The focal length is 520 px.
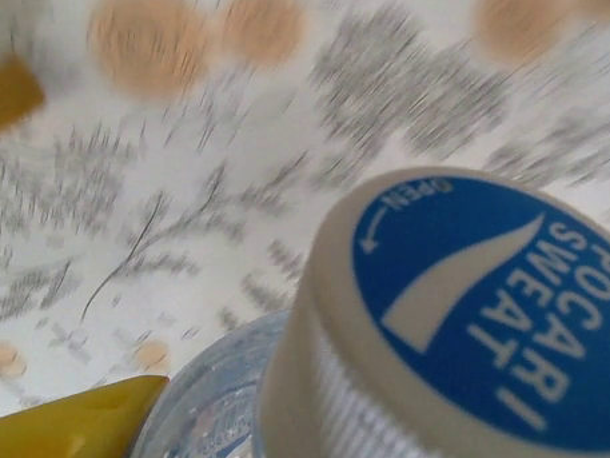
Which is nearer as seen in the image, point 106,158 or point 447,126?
point 106,158

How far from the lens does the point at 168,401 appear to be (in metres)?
0.091

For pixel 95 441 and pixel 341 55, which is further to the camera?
pixel 341 55

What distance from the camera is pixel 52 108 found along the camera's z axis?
0.186m

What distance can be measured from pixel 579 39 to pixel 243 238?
16.8 centimetres

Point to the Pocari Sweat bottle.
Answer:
(494, 335)

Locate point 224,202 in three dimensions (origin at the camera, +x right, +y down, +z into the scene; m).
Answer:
(-0.032, -0.011, 0.211)

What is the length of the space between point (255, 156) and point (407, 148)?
0.064 metres

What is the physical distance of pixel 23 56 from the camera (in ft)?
0.583

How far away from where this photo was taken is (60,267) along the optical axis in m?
0.208

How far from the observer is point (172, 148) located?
19.9cm

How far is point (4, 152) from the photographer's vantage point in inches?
7.41

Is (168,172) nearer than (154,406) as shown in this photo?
No

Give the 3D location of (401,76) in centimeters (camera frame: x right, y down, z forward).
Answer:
(3.9, -6.1, 20.6)

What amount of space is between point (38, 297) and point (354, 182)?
0.444 ft

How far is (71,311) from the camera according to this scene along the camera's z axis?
0.216 m

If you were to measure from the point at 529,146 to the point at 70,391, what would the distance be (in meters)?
0.229

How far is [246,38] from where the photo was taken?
0.189 m
